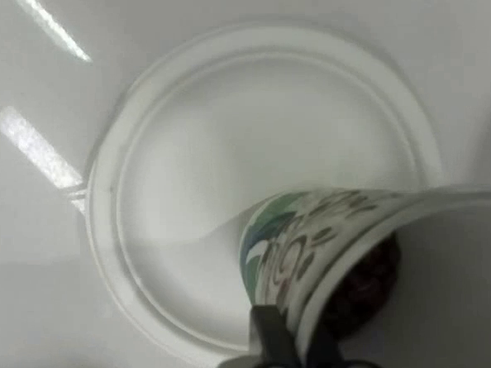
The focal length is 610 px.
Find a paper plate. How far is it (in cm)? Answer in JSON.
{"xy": [269, 111], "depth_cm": 25.7}
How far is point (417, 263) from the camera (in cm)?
22.8
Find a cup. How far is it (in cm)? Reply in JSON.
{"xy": [464, 276], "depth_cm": 20.1}
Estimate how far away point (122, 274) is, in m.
0.28
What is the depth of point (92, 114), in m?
0.26
